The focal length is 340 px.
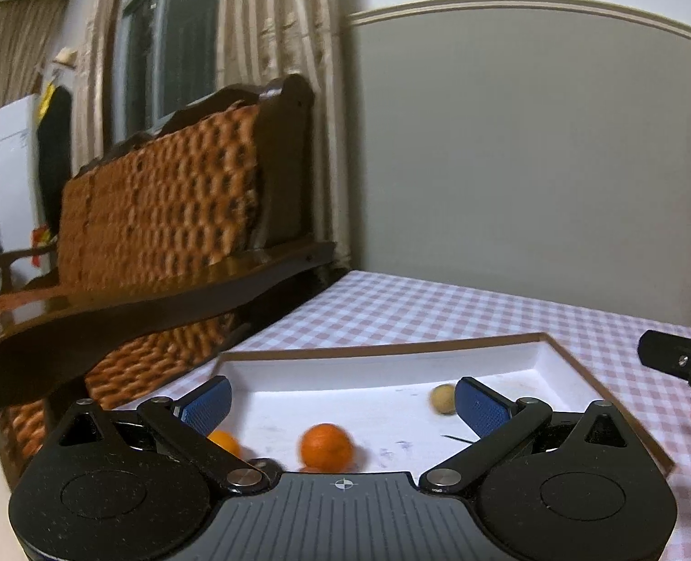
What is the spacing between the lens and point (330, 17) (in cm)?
53.8

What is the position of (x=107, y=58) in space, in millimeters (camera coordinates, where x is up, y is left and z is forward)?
(1240, 1291, 1208)

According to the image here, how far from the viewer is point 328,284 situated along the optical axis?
0.693 m

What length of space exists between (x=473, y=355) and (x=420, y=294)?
0.811 feet

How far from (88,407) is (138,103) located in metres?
1.971

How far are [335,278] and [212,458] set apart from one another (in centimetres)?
64.2

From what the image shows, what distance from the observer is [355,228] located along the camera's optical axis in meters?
0.714

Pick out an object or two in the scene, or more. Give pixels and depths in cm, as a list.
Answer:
- small tan fruit [442,398]: 26.8 cm
- shallow white box [380,363]: 30.4 cm

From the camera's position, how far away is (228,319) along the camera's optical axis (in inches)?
22.47

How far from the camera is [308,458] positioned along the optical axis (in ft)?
0.660

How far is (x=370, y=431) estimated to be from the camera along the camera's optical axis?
0.839 feet

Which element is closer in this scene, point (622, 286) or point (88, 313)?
point (88, 313)

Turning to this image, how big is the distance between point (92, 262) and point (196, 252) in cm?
70.5

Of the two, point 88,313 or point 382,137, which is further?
point 382,137

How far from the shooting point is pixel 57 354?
0.228 meters

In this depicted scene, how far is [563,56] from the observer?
396mm

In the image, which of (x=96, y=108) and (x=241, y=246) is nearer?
(x=241, y=246)

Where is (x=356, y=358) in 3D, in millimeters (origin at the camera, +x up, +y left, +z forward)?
(-70, -10, 302)
